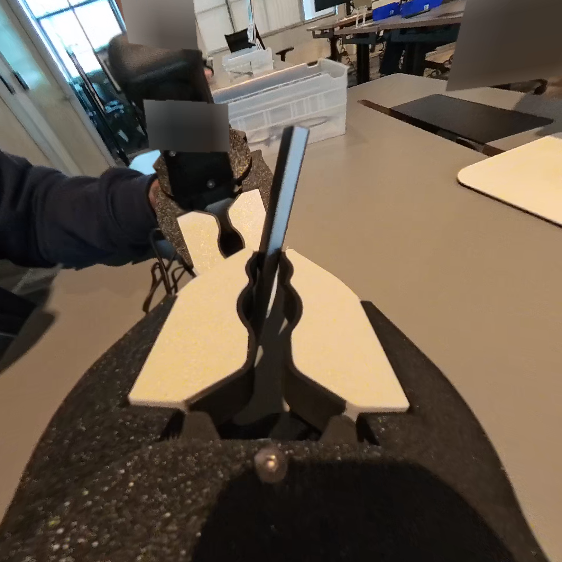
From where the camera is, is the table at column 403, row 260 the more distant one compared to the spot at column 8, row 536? yes
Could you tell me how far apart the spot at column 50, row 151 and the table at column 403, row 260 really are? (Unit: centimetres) 352.1
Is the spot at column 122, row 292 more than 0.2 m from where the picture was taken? yes
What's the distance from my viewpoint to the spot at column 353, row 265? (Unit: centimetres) 26.0
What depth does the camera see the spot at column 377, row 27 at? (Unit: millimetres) 2507
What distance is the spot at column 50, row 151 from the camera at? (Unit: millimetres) 2551
